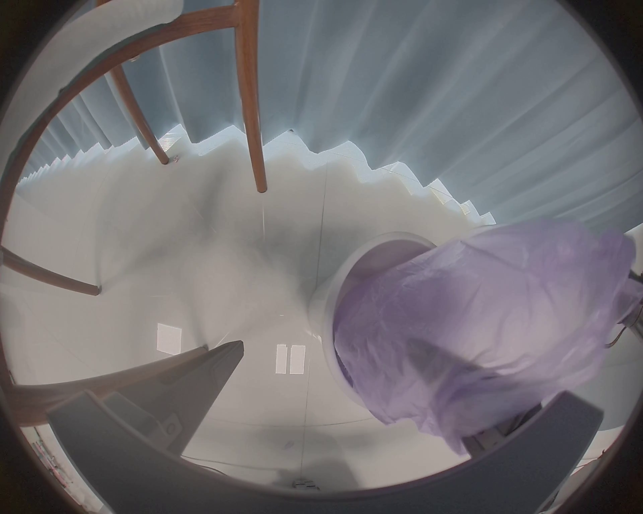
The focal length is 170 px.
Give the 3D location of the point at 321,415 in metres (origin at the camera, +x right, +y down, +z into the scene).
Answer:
(0.001, 0.381, 0.327)

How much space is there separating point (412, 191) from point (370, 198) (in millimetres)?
198

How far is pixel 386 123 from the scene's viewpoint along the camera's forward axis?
357 millimetres

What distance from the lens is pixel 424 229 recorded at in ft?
1.75

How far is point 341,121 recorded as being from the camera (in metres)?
0.37

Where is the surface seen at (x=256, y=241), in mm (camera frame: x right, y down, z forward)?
(-154, -40, 400)

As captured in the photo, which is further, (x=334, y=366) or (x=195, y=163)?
(x=195, y=163)

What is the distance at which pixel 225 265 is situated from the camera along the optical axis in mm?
368

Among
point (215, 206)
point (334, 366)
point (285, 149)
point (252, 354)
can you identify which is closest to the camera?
point (334, 366)

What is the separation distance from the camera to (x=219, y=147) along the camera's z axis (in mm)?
432

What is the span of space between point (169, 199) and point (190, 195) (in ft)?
0.22

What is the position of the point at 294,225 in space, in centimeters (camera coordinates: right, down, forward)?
(-6.7, -8.0, 43.1)

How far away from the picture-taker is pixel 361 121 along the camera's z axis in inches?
15.71

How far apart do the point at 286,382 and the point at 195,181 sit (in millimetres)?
564

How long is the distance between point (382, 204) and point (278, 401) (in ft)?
1.98

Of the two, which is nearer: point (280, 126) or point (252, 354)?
point (252, 354)

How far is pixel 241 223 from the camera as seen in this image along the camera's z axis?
400mm

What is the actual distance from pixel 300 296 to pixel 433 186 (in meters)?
0.66

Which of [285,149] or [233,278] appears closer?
[233,278]

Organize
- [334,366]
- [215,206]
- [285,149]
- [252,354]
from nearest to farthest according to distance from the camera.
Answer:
[334,366] → [252,354] → [215,206] → [285,149]

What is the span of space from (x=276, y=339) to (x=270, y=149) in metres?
0.53

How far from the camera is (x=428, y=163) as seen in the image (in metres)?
0.47

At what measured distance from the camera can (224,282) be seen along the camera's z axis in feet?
1.18
